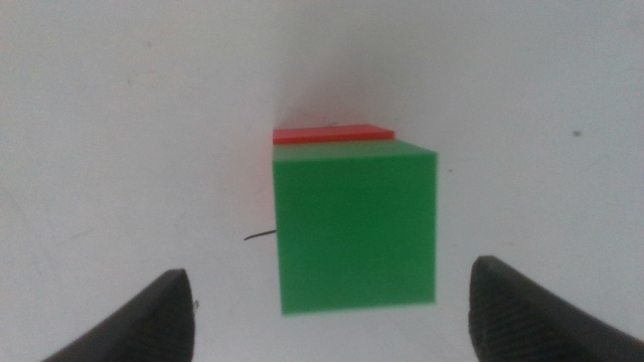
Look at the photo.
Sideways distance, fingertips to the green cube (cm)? Right by 0.6 cm
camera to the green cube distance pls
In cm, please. 13.9 cm
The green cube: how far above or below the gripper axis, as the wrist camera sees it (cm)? Up by 1.8 cm
